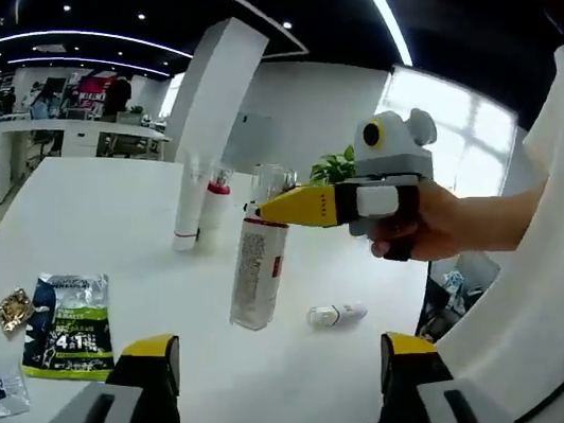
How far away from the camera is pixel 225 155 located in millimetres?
3617

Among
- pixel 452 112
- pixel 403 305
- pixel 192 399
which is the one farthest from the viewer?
pixel 452 112

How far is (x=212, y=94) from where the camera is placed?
2409 mm

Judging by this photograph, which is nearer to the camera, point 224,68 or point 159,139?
point 159,139

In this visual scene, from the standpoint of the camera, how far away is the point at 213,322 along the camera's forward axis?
251mm

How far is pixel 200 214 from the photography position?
38.7 cm

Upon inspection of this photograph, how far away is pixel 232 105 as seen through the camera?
266.4cm

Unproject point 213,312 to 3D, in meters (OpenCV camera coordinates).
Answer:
(-0.092, 0.133, 0.269)

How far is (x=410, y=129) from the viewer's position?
0.583 feet

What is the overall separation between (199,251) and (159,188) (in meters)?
0.359

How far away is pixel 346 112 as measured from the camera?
2.588 meters

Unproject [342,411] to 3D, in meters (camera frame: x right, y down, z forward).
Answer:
(0.073, 0.227, 0.173)

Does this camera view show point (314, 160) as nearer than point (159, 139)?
No

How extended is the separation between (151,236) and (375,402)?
1.510 ft

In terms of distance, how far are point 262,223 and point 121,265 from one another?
27.0 cm

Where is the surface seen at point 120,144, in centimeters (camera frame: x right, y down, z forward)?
(-230.7, -103.7, 252.1)

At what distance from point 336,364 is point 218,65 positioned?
295.9 centimetres

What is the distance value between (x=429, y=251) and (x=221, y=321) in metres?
0.268

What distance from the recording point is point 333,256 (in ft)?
2.056

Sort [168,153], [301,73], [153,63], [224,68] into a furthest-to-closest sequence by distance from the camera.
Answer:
1. [153,63]
2. [301,73]
3. [168,153]
4. [224,68]

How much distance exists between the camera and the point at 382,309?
0.434 meters

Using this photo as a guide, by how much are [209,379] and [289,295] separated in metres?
0.222
